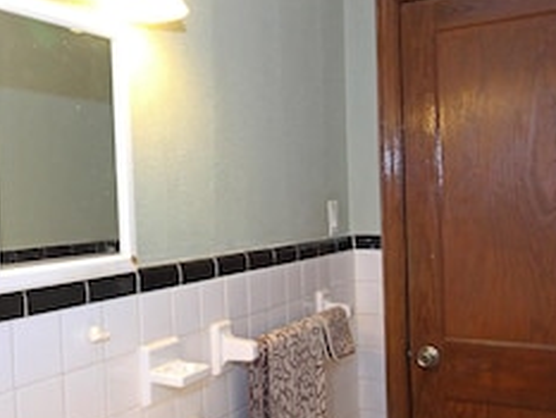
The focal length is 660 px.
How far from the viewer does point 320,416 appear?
171cm

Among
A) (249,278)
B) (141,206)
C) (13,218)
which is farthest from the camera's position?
(249,278)

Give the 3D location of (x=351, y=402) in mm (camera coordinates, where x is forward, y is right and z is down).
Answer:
(2257, 235, 653)

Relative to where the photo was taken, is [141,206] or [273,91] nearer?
[141,206]

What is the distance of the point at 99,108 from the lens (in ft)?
4.16

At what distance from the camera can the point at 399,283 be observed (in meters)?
2.26

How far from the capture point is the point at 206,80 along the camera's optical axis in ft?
5.19

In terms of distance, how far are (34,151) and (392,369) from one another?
5.02 ft

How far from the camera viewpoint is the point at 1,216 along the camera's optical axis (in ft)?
3.44

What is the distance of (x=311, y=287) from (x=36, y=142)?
1075mm

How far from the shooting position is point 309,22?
6.86 ft

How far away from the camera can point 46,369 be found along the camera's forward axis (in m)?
1.10

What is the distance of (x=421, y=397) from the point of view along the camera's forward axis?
2248 mm

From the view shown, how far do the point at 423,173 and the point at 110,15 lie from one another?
50.1 inches

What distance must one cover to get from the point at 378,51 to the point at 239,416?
1.29 meters

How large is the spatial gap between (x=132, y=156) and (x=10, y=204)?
0.32 meters

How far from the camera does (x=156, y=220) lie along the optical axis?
1.40 m

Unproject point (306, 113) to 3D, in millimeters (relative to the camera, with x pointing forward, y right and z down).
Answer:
(2047, 73, -285)

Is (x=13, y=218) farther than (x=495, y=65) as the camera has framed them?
No

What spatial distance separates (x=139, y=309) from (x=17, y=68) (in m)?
0.53

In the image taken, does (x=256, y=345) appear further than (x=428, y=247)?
No

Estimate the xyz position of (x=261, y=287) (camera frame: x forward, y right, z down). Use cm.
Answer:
(174, -5, 21)

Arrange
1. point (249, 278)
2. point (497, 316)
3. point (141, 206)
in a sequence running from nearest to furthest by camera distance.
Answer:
point (141, 206), point (249, 278), point (497, 316)
